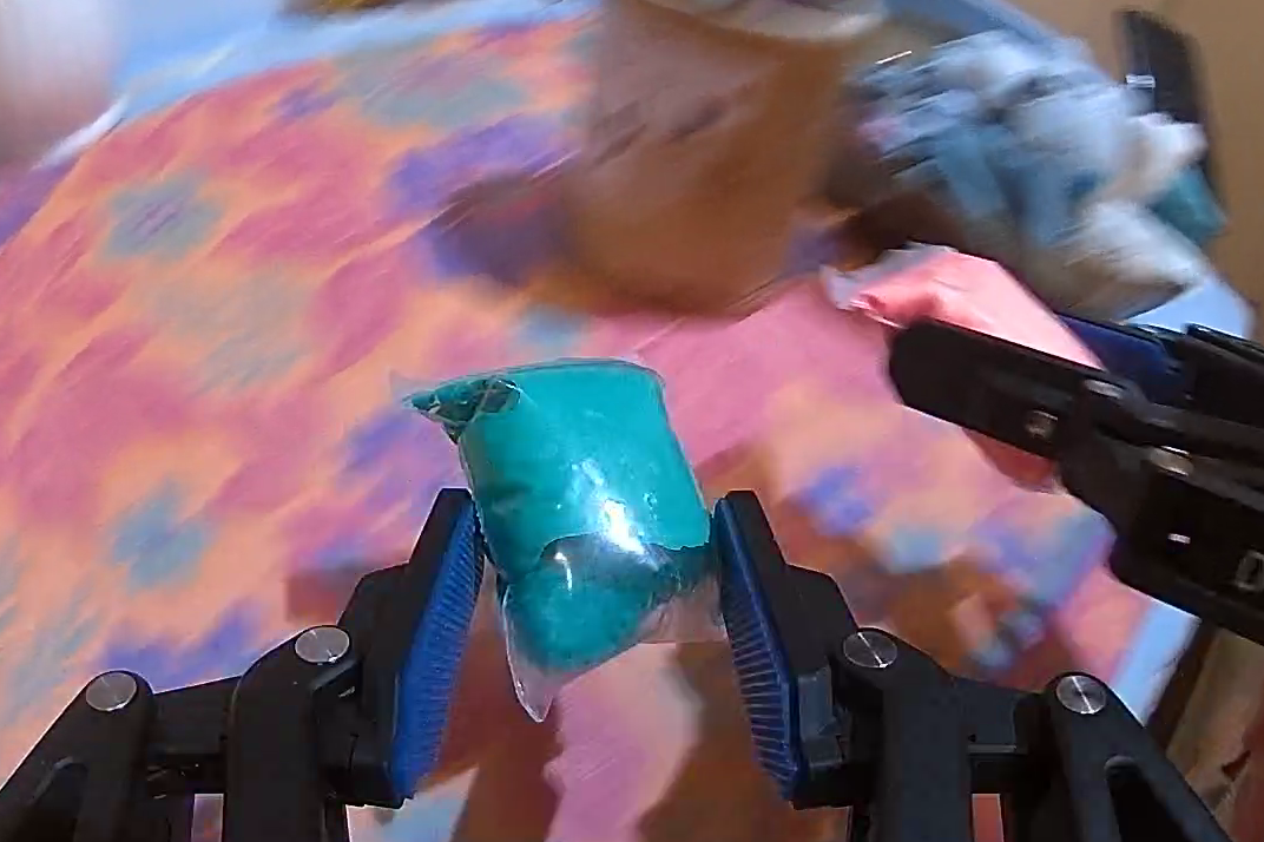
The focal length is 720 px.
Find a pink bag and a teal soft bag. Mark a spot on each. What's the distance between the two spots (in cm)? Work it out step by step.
Pink bag: at (932, 291), depth ≈ 13.6 cm
Teal soft bag: at (584, 492), depth ≈ 10.6 cm
Offset in the image plane ≈ 7.7 cm
Depth offset = 13.6 - 10.6 = 3.0 cm
Total distance = √(offset in the image plane² + depth offset²) = √(7.7² + 3.0²) = 8.3 cm
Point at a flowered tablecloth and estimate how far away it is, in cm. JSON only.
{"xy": [71, 339], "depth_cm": 21.6}
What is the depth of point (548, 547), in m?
0.102
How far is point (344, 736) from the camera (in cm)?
6.6
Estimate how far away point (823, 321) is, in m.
0.276
